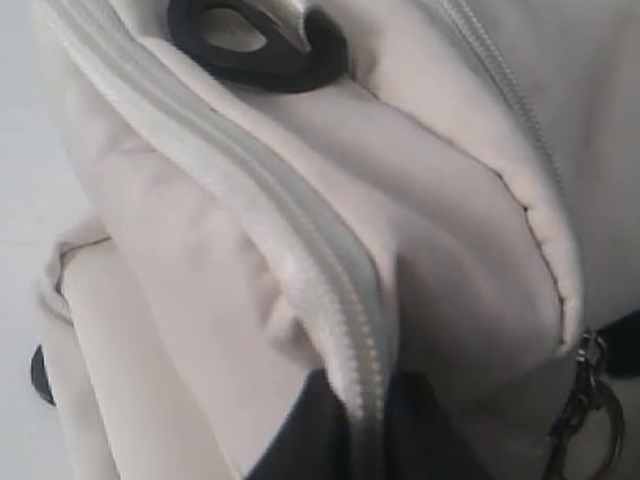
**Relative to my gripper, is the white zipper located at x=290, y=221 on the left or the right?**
Left.

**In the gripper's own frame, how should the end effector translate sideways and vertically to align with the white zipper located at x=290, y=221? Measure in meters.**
0.012 meters left, then 0.032 meters up.

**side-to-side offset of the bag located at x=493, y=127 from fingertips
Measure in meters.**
0.024 meters right.

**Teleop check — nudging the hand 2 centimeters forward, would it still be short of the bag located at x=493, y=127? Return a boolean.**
True

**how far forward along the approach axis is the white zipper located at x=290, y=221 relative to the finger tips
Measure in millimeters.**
6 millimeters.

